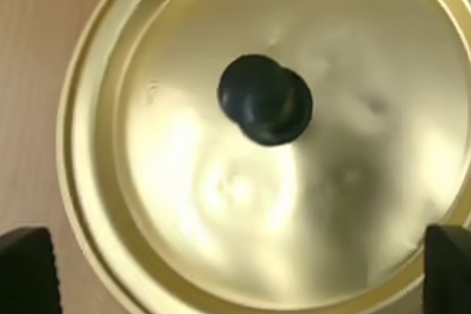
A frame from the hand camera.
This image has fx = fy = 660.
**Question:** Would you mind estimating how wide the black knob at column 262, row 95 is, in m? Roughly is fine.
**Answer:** Roughly 0.03m.

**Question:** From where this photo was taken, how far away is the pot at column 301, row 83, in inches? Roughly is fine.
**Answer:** The pot at column 301, row 83 sits about 9in away.

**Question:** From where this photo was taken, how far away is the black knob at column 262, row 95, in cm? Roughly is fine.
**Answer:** I'd estimate 20cm.

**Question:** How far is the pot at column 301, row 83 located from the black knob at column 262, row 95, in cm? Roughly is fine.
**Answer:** ~2cm

